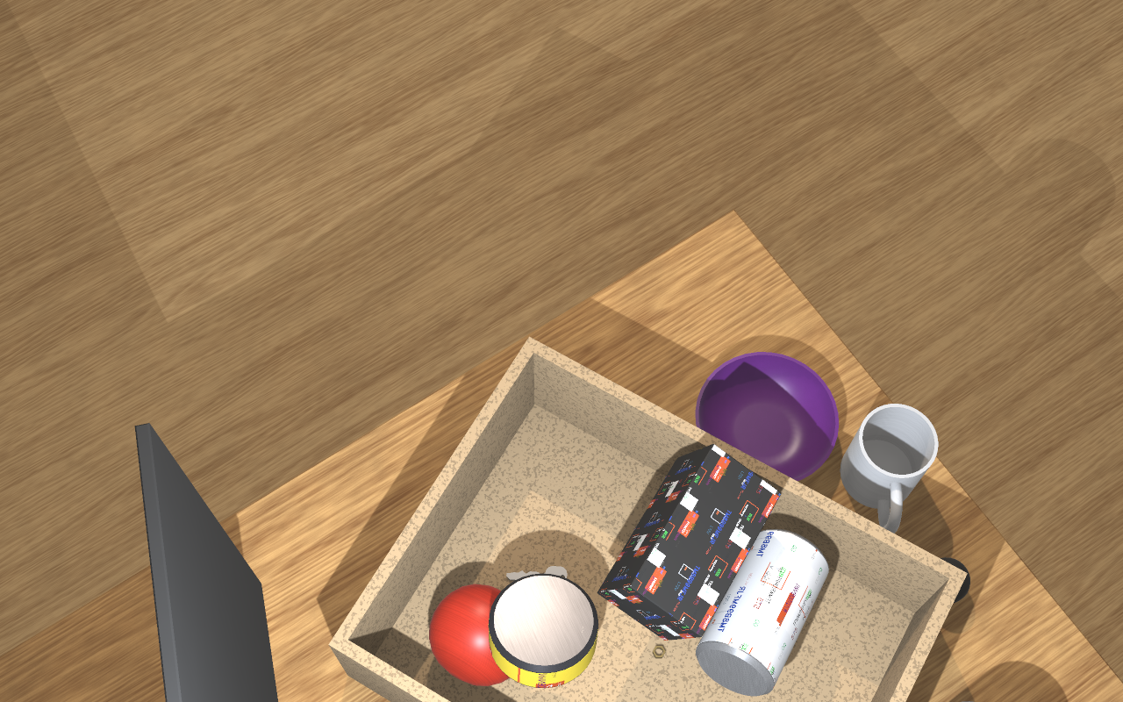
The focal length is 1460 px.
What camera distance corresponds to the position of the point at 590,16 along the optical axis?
101.94 inches

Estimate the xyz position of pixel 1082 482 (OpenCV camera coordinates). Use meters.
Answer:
(0.805, 0.203, 2.250)

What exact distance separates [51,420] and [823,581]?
1.492 metres

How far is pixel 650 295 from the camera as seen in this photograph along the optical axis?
136.9 cm

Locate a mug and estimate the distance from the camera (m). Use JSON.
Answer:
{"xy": [892, 451], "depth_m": 1.305}

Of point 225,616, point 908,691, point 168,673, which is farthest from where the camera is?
point 908,691

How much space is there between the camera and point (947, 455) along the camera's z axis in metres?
2.265

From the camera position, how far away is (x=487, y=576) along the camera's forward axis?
1.256 meters

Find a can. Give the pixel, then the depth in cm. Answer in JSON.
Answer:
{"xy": [762, 612], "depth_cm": 112.3}

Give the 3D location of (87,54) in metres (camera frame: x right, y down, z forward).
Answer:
(-0.829, -0.517, 2.544)

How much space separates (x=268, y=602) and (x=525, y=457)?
0.255m

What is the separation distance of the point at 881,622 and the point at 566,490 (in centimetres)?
29.3

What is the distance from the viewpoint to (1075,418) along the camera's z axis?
90.25 inches

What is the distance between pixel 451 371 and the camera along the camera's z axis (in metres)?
2.312

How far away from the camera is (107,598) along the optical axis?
49.12 inches

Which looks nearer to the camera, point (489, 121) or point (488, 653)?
point (488, 653)

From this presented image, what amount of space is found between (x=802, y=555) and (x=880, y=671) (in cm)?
15.0

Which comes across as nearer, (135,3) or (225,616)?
(225,616)

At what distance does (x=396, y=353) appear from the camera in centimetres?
232.4
